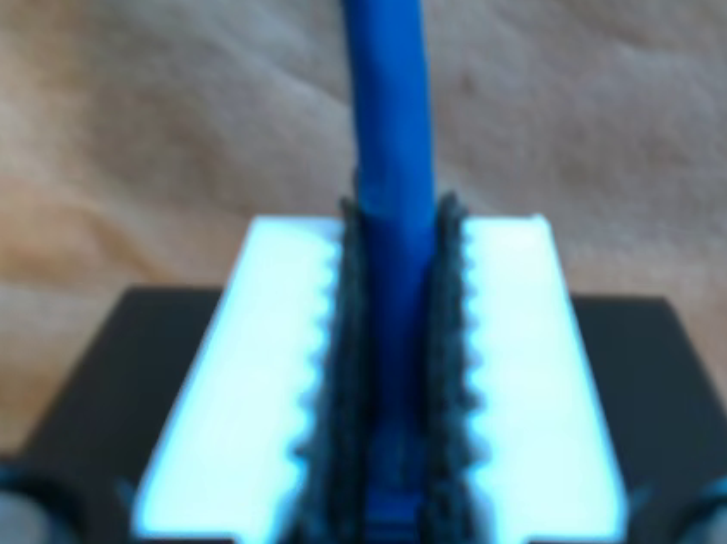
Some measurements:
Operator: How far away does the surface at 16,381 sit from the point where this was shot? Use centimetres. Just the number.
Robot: 11.6
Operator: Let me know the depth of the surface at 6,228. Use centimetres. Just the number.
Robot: 11.1
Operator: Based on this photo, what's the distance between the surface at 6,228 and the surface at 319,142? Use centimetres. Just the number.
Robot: 3.4
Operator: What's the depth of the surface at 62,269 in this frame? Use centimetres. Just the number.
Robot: 11.2
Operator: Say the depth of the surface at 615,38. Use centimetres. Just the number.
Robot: 9.7
